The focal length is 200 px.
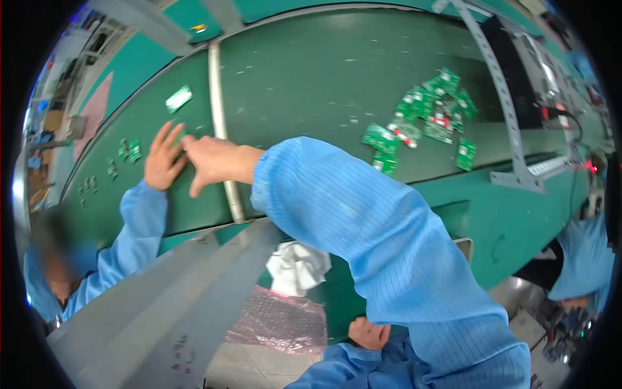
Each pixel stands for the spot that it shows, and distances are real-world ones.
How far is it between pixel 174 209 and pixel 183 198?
3.2 cm

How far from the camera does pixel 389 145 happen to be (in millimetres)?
311

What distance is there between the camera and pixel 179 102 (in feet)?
0.99

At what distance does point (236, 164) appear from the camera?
0.720ft

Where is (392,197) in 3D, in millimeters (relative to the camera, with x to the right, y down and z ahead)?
(71, -4, 183)

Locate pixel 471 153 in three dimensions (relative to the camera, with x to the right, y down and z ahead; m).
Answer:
(0.309, -0.098, 0.305)

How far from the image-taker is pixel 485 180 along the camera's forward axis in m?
0.31

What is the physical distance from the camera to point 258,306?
374mm

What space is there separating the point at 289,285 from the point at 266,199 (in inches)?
7.04

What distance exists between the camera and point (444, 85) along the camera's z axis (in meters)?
0.28

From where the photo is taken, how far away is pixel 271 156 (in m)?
0.20

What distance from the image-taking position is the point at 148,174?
0.949 feet

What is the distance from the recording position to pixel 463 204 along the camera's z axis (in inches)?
12.72

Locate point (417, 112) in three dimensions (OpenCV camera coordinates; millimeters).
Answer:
(178, -161, 298)
